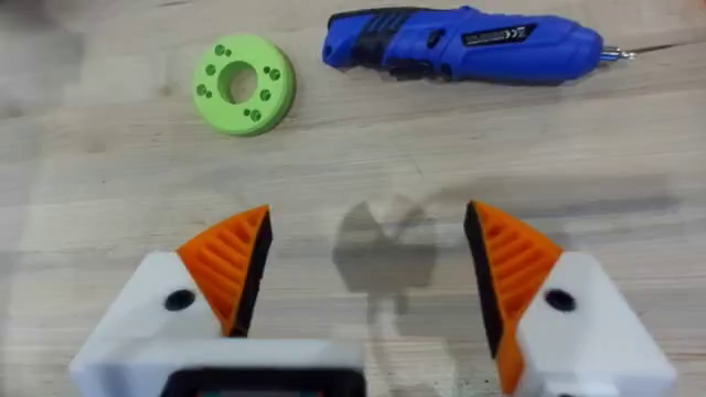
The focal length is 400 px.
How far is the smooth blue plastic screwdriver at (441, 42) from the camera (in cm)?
30.7
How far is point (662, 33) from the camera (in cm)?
31.0
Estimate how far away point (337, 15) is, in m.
0.32
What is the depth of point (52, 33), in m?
0.41
